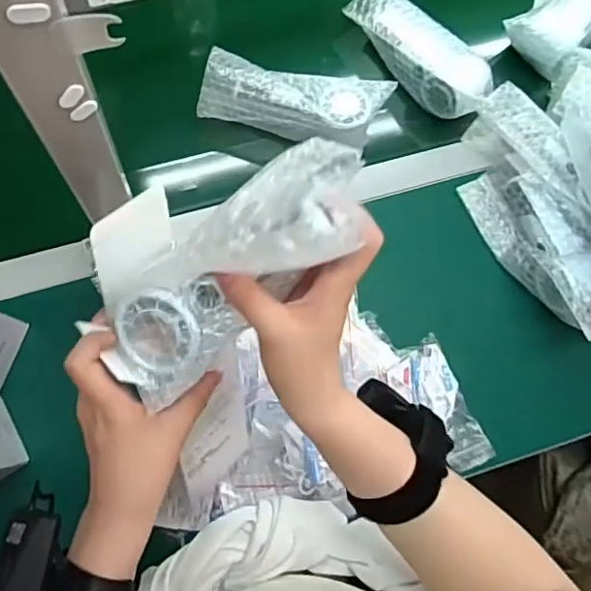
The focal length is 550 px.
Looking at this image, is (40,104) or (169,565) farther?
(169,565)

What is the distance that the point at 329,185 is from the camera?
0.979 feet

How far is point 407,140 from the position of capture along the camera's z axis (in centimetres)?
73.1

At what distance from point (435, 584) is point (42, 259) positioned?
0.445 metres

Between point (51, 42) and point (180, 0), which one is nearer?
point (51, 42)

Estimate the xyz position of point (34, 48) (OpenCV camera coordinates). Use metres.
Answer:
(-0.123, -0.116, 0.232)

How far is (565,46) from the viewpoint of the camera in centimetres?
66.1

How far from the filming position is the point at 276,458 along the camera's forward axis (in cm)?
53.3

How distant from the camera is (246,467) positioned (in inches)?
21.09

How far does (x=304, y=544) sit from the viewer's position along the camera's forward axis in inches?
17.35

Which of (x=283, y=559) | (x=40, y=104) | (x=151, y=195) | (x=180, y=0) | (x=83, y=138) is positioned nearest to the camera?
(x=40, y=104)

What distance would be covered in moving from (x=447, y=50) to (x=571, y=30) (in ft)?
0.525

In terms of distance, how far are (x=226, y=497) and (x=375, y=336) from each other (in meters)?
0.211

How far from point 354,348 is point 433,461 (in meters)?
0.198

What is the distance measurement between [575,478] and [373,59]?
2.213 ft

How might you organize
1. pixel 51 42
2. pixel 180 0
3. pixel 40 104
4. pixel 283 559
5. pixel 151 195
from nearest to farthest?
pixel 51 42 < pixel 40 104 < pixel 151 195 < pixel 283 559 < pixel 180 0

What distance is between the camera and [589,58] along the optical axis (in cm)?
63.5

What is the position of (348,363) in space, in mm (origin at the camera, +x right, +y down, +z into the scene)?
(46, 62, 541)

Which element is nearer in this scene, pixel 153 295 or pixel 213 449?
pixel 153 295

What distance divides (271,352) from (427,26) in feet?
1.666

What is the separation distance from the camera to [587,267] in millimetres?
588

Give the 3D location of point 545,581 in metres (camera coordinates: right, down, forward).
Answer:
(0.147, 0.168, 0.373)

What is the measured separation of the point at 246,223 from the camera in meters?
0.260
